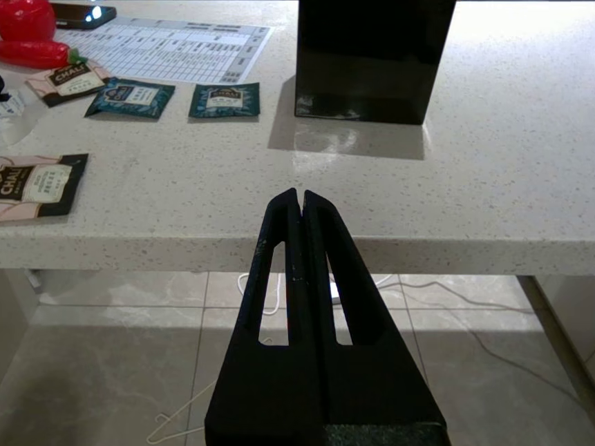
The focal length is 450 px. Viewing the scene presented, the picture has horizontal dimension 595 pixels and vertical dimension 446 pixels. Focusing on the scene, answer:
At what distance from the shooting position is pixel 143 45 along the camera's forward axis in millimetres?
628

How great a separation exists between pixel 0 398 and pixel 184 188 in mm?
1115

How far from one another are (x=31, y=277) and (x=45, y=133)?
1050 mm

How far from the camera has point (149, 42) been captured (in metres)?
0.64

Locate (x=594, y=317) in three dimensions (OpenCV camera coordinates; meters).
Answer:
(0.706, 0.228, 1.121)

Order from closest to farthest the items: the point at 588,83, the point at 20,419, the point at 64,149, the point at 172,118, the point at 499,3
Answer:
the point at 64,149
the point at 172,118
the point at 588,83
the point at 499,3
the point at 20,419

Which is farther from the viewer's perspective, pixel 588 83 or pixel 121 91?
pixel 588 83

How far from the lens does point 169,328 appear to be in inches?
50.49

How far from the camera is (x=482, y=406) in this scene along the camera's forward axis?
118.1 cm

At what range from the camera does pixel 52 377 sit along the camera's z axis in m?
1.16

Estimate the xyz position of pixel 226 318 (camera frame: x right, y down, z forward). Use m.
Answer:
(-0.214, 0.283, 1.312)

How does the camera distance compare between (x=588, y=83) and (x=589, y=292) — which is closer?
(x=588, y=83)

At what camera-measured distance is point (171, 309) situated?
133.2 cm

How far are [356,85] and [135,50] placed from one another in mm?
343

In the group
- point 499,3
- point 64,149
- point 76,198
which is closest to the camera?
point 76,198

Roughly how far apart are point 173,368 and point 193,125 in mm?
913

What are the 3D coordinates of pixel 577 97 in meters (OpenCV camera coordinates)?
(0.320, -0.145, 0.544)

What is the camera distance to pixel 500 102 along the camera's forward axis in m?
0.53

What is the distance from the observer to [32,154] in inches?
15.93

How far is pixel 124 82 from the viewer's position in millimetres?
509

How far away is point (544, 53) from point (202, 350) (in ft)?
3.38

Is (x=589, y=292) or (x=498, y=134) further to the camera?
(x=589, y=292)

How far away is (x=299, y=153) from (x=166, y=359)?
97.1 cm
